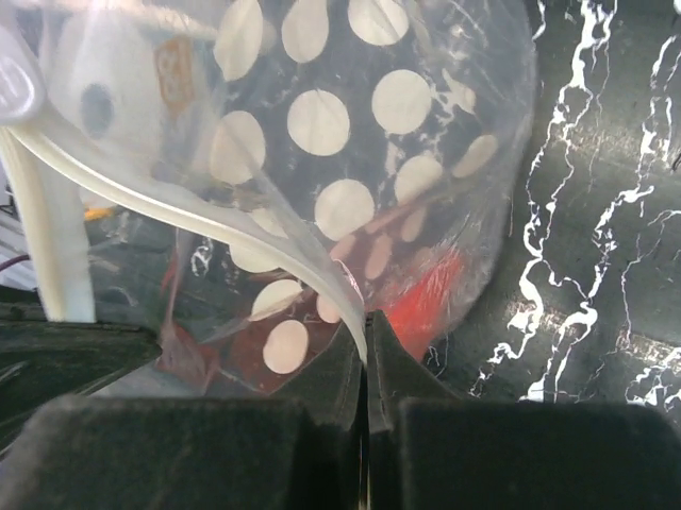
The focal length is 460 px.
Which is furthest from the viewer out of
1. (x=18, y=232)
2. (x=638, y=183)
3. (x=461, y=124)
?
(x=18, y=232)

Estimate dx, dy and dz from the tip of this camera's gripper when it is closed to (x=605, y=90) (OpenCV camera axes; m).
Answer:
(0.190, -0.143, 0.181)

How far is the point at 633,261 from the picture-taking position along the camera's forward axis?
1.090ft

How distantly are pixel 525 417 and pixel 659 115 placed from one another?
373mm

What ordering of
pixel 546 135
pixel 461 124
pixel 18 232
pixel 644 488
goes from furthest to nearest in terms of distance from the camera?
pixel 18 232 > pixel 546 135 > pixel 461 124 > pixel 644 488

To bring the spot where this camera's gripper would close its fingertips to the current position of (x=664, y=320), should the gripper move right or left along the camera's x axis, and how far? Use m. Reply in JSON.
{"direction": "right", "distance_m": 0.234}

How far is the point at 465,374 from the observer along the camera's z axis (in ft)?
1.322

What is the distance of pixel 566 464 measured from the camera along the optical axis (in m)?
0.030

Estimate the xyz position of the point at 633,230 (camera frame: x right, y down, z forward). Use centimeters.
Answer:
(22.0, -1.9, 33.0)

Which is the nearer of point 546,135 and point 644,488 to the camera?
point 644,488

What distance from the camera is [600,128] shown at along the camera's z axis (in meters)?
0.334

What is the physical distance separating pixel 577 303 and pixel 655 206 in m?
0.092

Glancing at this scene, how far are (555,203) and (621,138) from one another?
0.065 metres

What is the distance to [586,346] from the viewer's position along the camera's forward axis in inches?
13.92

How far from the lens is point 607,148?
33.3 cm

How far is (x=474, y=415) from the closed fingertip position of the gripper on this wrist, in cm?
11.5

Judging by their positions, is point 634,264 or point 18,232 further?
point 18,232

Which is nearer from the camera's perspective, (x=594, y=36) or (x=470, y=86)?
(x=470, y=86)

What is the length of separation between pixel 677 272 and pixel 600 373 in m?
0.096

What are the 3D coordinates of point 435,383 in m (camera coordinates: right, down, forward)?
(0.018, 0.024, 0.086)

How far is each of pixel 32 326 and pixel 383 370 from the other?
0.110m

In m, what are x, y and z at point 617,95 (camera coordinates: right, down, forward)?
(0.205, -0.119, 0.326)

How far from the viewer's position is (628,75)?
322 millimetres

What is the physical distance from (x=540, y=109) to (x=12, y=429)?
1.216ft

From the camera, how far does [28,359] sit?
0.462 ft

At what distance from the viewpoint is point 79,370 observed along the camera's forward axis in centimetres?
14.9

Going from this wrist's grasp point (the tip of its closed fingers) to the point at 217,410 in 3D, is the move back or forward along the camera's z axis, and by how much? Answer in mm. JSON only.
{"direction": "back", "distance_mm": 113}
